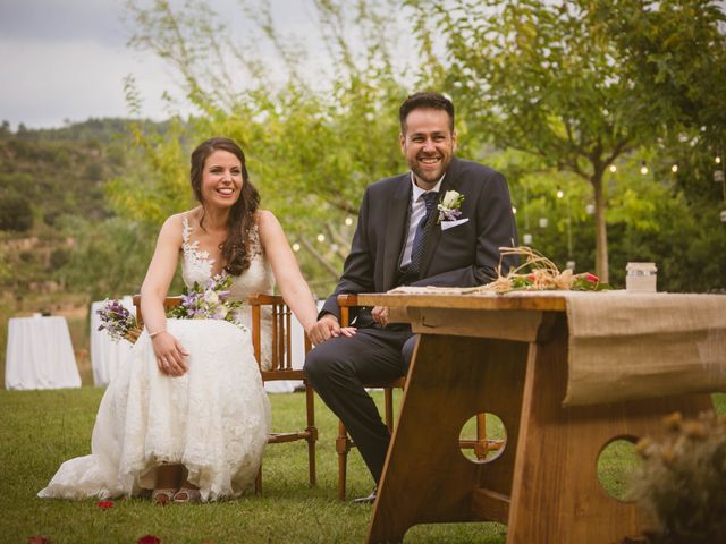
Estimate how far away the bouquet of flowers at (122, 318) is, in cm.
475.0
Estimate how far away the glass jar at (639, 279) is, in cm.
300.0
